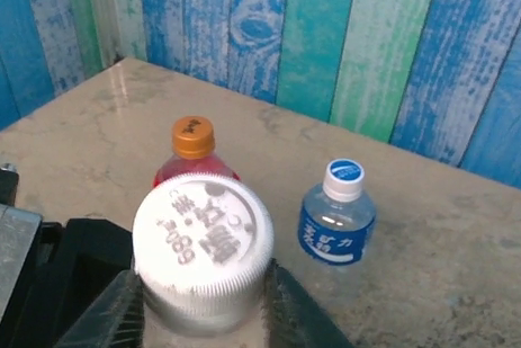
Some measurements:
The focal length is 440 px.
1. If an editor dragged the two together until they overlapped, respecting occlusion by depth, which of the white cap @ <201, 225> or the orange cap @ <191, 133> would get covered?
the orange cap
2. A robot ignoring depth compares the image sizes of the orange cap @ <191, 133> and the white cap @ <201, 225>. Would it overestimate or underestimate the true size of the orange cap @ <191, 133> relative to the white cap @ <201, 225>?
underestimate
